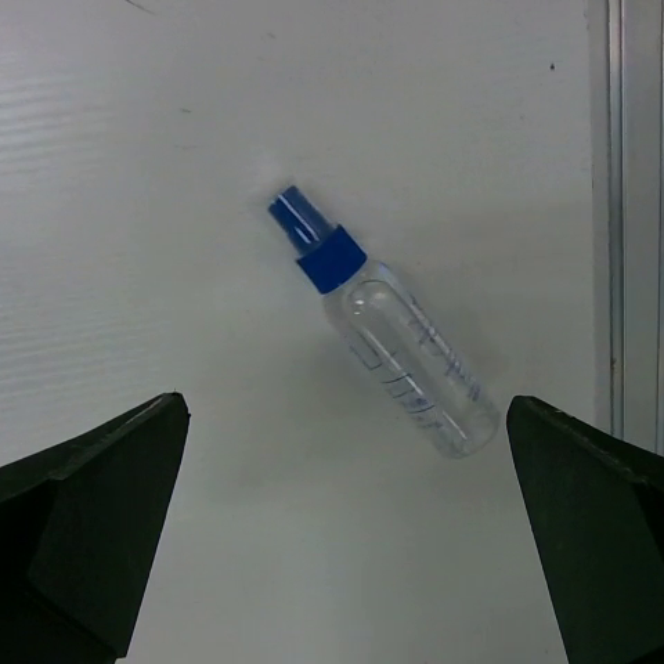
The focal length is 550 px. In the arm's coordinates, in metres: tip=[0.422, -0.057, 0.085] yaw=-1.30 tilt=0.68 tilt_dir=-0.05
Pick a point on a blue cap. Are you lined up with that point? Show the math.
Blue cap: at (331, 256)
Spot straight below the gripper: (297, 338)
Error right in the picture ≈ 0.011 m
Error up in the picture ≈ 0.035 m
Picture right, in the arm's axes = (cos(yaw), sin(yaw)) = (cos(-1.30), sin(-1.30)) = (0.267, -0.964)
Picture up, in the arm's axes = (-sin(yaw), cos(yaw)) = (0.964, 0.267)
Move = error right * picture right + error up * picture up = 0.011 * (0.267, -0.964) + 0.035 * (0.964, 0.267) = (0.037, -0.001) m
Target = tip + move = (0.422, -0.057) + (0.037, -0.001) = (0.459, -0.058) m
Length of the move = sqrt(0.037^2 + (-0.001)^2) = 0.037 m
Lined up (within 0.02 m)? 0.037 >= 0.02, so no
